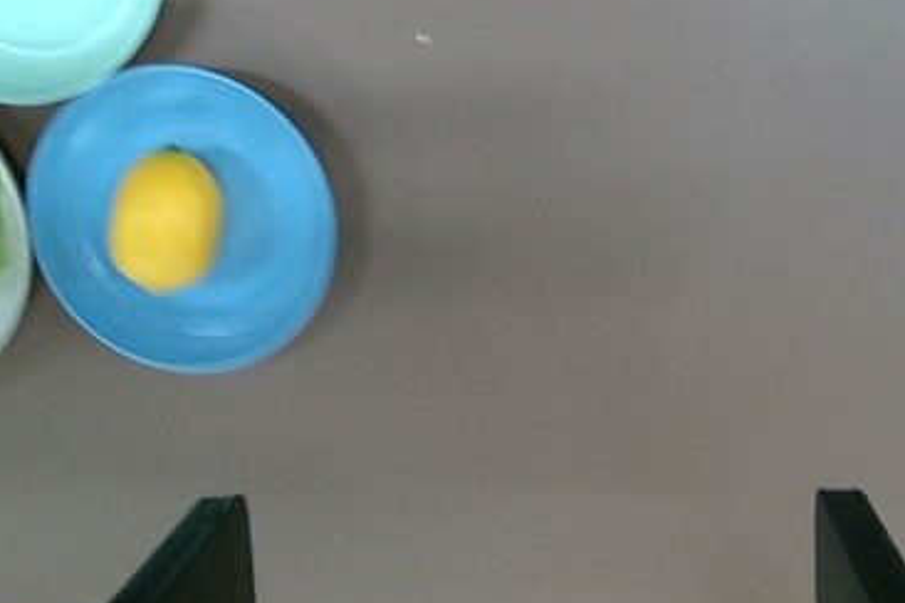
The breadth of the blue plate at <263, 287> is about 7.7 inches.
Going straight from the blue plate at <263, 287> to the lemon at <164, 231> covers 3.1 inches.
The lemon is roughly 2.5 inches across.
